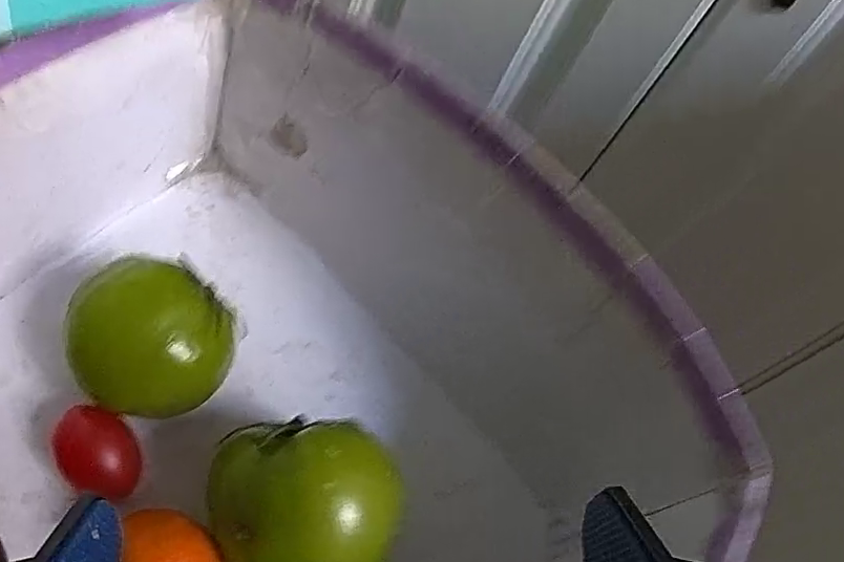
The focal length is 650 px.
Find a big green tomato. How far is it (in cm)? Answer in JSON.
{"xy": [301, 501], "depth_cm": 17.3}
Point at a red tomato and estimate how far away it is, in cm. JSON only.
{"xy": [98, 454], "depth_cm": 19.9}
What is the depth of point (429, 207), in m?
0.215
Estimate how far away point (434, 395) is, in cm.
26.2
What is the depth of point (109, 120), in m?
0.207
